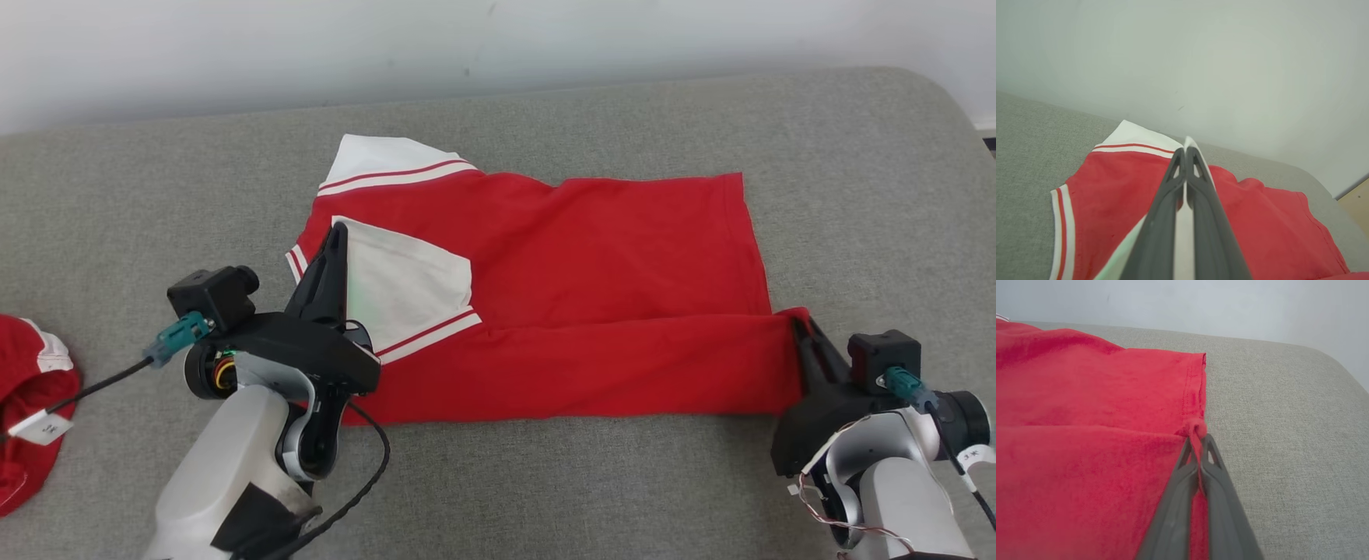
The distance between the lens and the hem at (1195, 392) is 21 cm.
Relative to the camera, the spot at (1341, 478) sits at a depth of 15 cm.
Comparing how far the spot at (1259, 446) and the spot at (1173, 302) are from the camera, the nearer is the spot at (1259, 446).
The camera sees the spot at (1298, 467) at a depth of 16 cm.
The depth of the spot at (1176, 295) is 44 cm.
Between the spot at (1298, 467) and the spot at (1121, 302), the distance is 49 cm.
